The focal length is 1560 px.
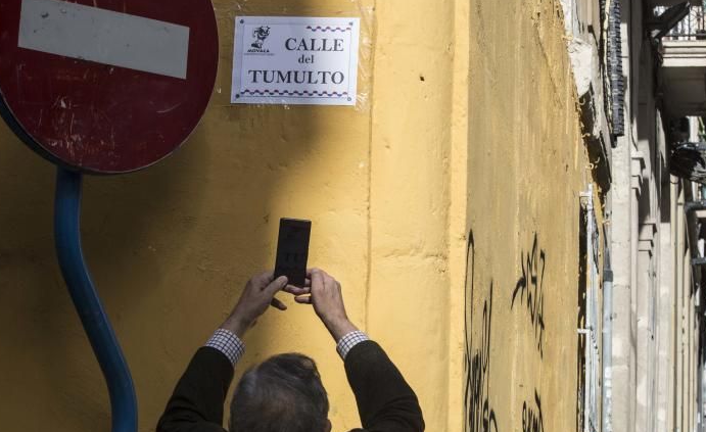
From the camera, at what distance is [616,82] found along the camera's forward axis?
12912mm

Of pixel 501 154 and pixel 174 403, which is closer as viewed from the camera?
pixel 174 403

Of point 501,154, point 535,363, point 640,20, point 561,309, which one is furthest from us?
point 640,20

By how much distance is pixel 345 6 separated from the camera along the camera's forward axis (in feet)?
14.4

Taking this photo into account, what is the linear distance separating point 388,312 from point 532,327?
209 centimetres

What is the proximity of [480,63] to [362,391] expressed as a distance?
146 centimetres

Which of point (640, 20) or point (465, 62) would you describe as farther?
point (640, 20)

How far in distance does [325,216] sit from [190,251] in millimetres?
392

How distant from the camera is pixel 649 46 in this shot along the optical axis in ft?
61.3

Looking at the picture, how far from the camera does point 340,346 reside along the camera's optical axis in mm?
3612

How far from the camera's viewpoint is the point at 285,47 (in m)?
4.41

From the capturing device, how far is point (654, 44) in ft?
62.2

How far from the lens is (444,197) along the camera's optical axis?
4290 mm

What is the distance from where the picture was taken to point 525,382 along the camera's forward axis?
233 inches

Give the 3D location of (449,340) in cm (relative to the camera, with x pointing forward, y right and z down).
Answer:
(423, 26, 34)

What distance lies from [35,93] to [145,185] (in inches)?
37.0

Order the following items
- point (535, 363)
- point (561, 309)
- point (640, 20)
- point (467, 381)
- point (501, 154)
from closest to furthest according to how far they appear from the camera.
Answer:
point (467, 381)
point (501, 154)
point (535, 363)
point (561, 309)
point (640, 20)

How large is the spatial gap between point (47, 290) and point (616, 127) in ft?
30.2

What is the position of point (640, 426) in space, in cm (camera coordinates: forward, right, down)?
(1605, 297, 218)

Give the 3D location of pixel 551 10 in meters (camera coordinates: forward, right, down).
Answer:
(7.12, 0.91, -0.95)

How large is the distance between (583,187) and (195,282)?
534cm

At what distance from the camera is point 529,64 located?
19.7 feet

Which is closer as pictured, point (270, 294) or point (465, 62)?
point (270, 294)
